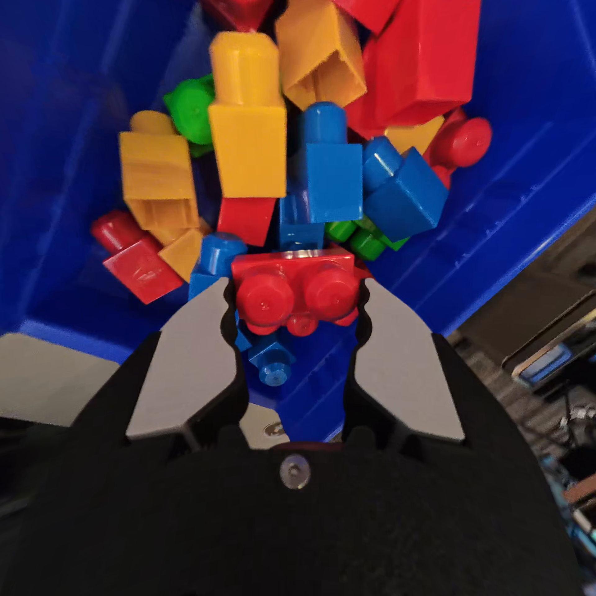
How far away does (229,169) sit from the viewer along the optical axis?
0.384 ft

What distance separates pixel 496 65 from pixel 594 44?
3.9cm

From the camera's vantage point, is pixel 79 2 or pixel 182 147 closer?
pixel 79 2

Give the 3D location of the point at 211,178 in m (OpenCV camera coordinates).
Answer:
(-0.060, -0.083, 0.174)

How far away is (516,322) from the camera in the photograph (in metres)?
1.000

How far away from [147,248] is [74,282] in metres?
0.077

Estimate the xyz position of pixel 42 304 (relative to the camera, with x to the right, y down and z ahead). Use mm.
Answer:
(-163, 4, 159)

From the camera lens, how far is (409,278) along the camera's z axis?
0.586 feet

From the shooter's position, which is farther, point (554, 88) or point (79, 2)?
point (554, 88)

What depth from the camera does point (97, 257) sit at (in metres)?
0.183

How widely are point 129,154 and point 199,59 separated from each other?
0.238 feet

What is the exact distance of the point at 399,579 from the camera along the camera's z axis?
37 mm

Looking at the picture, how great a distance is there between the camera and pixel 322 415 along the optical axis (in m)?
0.194

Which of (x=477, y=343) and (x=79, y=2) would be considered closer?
(x=79, y=2)

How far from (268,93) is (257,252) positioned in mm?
105

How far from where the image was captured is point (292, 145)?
0.482 feet

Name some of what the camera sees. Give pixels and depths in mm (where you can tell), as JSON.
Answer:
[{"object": "red two-stud mega block", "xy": [293, 290]}, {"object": "blue bin", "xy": [64, 161], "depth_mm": 111}, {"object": "small blue block", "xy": [272, 364], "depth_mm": 199}]

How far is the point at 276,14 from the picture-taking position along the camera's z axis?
13.6 centimetres
